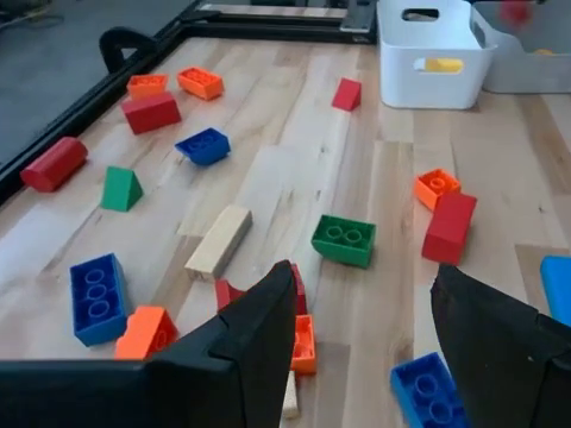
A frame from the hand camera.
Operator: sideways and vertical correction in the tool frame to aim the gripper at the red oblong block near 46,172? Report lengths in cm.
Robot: Left: 28.9 cm / down: 3.2 cm
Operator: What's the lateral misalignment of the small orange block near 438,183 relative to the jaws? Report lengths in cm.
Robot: Right: 9.4 cm
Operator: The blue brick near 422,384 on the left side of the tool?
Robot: No
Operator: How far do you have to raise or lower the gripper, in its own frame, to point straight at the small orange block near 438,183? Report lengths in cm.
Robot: Down: 3.9 cm
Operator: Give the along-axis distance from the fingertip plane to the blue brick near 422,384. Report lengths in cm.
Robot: 8.8 cm
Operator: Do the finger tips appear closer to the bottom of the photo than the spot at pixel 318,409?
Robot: No
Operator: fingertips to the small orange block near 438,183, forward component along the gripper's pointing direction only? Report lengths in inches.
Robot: 10.2 in
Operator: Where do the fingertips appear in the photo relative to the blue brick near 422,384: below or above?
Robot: Above
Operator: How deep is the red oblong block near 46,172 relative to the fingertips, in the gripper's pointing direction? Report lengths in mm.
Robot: 272 mm
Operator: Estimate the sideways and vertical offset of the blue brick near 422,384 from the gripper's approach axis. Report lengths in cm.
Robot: Right: 4.8 cm / down: 11.9 cm
